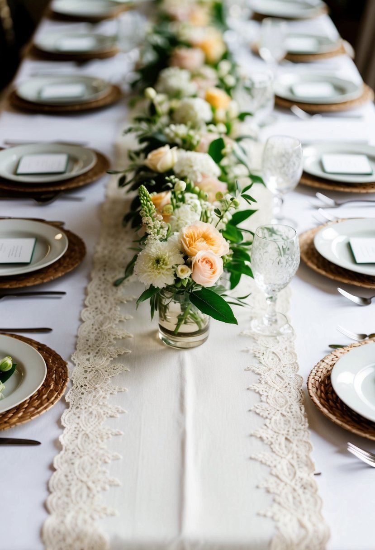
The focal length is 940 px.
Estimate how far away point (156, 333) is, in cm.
163.5
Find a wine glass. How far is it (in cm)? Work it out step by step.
Pixel: (273, 272)
Edges: (270, 335), (277, 224)
Size in the image = sqrt((277 - 270)^2 + (335 - 224)^2) = 111 px
Actual size ≈ 18.6 cm
Distance = focal length * actual size / size in the image = 940 * 18.6 / 111 = 157.5 cm
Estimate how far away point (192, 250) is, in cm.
149.0
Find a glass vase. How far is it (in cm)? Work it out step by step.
Pixel: (181, 321)
Edges: (161, 291), (197, 345)
Size in the image = sqrt((197 - 161)^2 + (345 - 291)^2) = 65 px
Actual size ≈ 11.0 cm
Distance = focal length * actual size / size in the image = 940 * 11.0 / 65 = 159.1 cm
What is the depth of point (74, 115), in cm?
244.6
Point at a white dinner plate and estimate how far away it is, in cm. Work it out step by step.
Pixel: (62, 79)
Edges: (16, 91), (110, 87)
Size in the image = sqrt((110 - 16)^2 + (91 - 87)^2) = 94 px
Actual size ≈ 25.8 cm
Distance = focal length * actual size / size in the image = 940 * 25.8 / 94 = 258.0 cm
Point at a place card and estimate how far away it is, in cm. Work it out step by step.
Pixel: (43, 163)
Edges: (17, 167), (68, 160)
Size in the image = sqrt((68 - 17)^2 + (167 - 160)^2) = 51 px
Actual size ≈ 11.4 cm
Distance = focal length * actual size / size in the image = 940 * 11.4 / 51 = 210.1 cm
